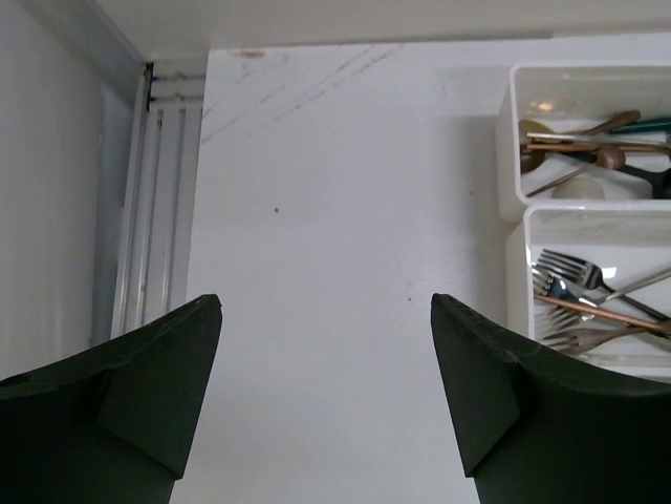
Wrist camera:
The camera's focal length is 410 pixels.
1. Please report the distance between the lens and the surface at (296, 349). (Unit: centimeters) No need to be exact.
Roughly 44 centimeters.
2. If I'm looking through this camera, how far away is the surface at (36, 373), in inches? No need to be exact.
Close to 3 inches.
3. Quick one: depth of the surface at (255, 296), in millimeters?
About 454 millimeters from the camera.
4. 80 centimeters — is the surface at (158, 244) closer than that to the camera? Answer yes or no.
Yes
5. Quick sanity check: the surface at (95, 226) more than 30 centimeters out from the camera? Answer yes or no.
Yes
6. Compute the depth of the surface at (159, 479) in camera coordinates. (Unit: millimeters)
Depth: 99 millimeters.
